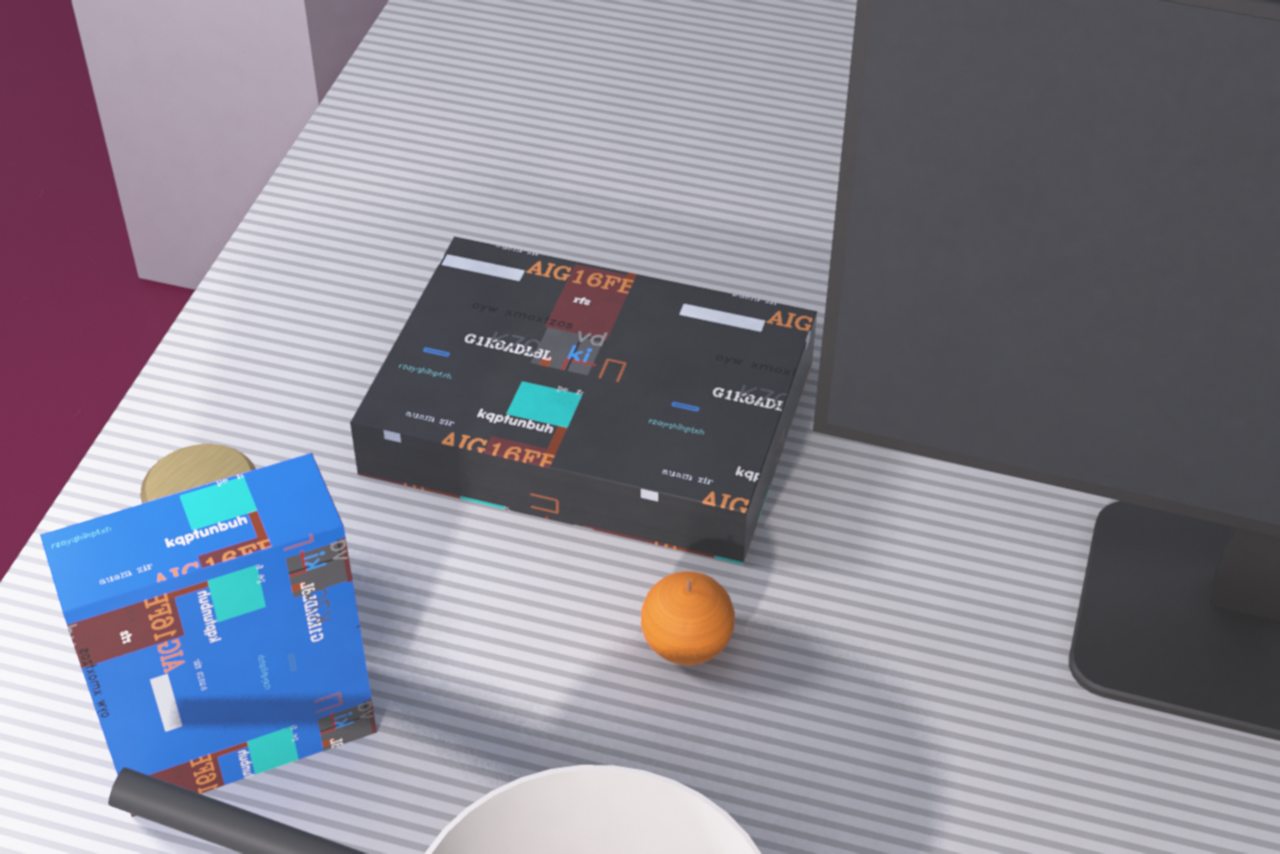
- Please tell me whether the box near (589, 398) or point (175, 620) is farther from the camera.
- The box near (589, 398)
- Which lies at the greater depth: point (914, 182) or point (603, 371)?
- Point (603, 371)
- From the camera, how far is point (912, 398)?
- 1.22m
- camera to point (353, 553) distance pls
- 1.33m
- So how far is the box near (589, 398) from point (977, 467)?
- 0.28m
